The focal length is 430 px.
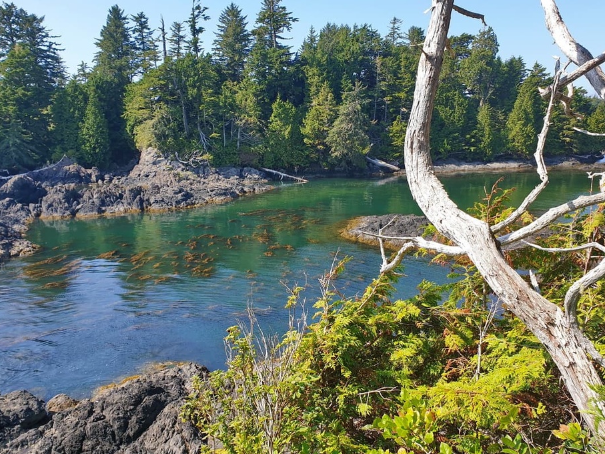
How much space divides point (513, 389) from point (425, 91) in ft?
8.63

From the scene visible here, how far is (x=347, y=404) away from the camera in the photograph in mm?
4278

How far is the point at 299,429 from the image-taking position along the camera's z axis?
11.6ft

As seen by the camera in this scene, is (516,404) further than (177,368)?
No

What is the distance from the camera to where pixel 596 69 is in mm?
4431

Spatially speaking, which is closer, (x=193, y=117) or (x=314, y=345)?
(x=314, y=345)

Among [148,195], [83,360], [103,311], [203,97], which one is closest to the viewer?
[83,360]

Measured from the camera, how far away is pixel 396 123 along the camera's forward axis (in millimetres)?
48999

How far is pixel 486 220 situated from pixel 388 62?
4925cm

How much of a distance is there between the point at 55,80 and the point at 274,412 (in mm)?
60468

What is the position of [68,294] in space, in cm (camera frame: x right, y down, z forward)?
(-831, 240, 1539)

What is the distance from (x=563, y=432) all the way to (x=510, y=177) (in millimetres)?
44606

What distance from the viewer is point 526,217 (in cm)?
578

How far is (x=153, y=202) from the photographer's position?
104ft

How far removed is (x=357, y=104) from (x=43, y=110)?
32247 millimetres

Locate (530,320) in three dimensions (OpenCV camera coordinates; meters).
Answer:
(1.75, 0.72, 3.34)

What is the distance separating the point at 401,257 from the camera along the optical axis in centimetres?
462

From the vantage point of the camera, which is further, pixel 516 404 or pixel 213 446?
pixel 213 446

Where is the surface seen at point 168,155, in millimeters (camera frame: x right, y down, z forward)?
(-12857, -6882, 41534)

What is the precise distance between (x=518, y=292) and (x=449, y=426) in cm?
137

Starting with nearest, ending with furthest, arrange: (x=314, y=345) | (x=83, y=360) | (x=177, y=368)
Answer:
(x=314, y=345) → (x=177, y=368) → (x=83, y=360)

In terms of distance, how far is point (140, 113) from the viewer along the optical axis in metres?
41.9

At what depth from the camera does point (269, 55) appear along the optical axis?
159ft
